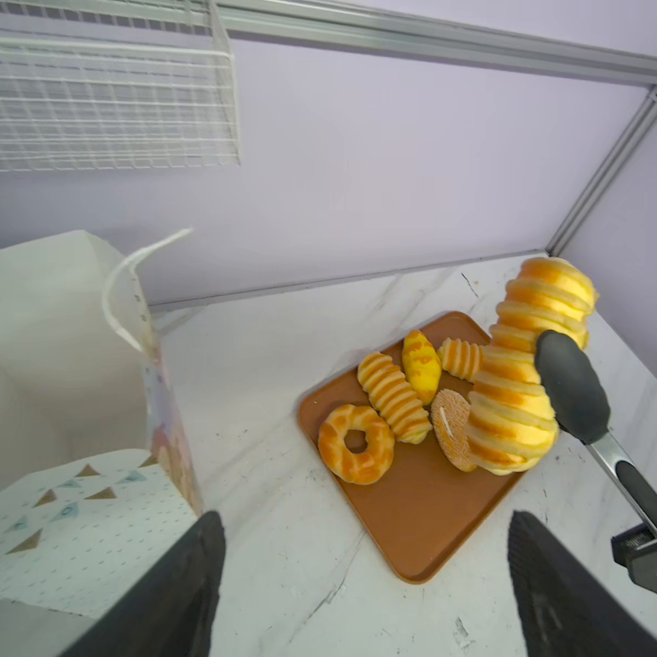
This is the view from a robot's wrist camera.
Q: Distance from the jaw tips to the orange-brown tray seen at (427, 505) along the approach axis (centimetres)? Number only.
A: 27.7
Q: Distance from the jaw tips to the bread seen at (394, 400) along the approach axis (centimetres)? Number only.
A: 36.9
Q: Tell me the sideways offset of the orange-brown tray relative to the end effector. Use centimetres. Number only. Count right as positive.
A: +7.9
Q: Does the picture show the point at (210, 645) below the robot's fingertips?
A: yes
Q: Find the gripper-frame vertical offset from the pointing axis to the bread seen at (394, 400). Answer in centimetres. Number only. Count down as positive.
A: +24.5
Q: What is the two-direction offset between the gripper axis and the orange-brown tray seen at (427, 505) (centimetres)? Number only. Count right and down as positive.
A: (+7.9, +33.6)
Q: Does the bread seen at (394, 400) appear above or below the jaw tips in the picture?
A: above
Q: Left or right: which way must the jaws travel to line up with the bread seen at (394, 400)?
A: right
